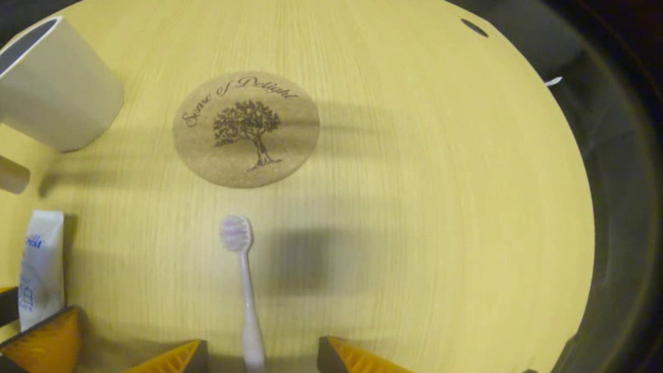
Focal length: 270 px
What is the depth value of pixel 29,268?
Pixel 29,268 sits about 64 millimetres away.

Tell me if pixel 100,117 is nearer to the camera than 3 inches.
Nope

